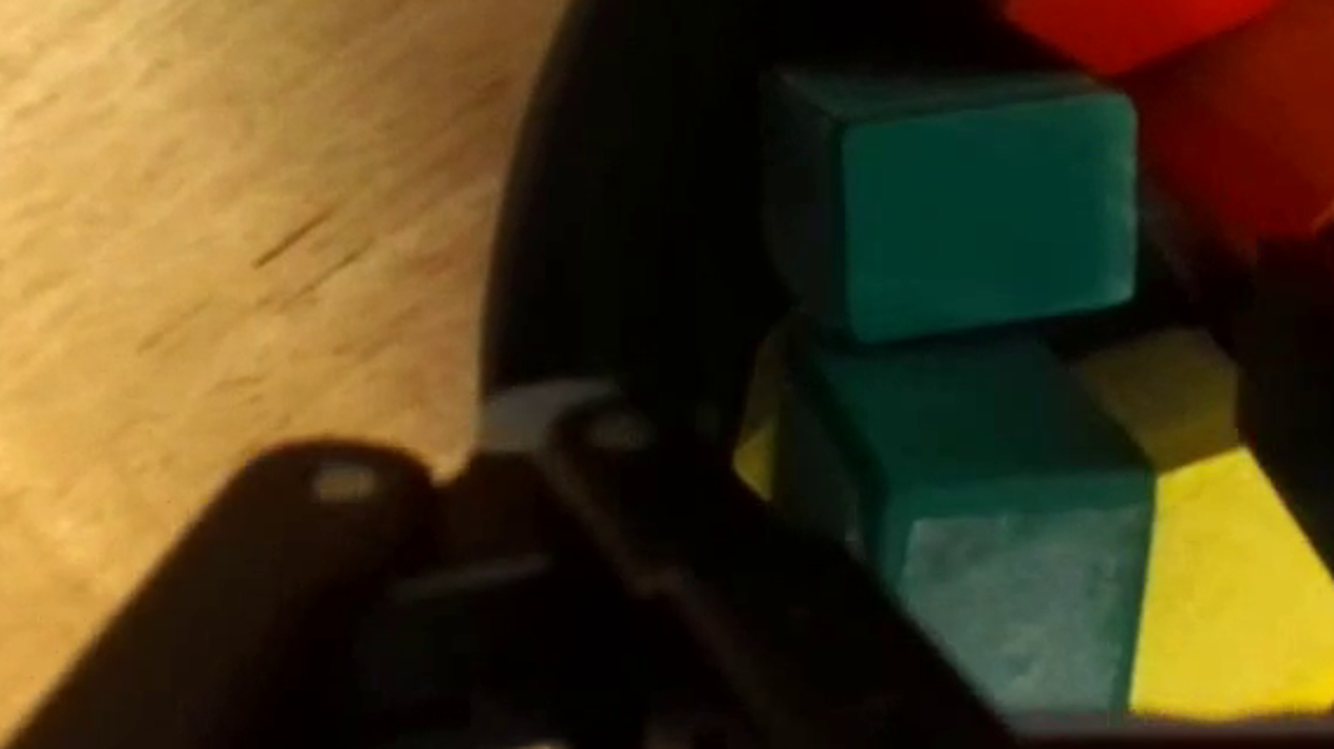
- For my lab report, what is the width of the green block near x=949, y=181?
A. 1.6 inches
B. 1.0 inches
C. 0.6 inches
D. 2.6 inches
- B.
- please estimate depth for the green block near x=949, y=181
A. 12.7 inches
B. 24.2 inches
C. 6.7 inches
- C.
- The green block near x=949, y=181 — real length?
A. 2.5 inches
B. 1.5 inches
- B.
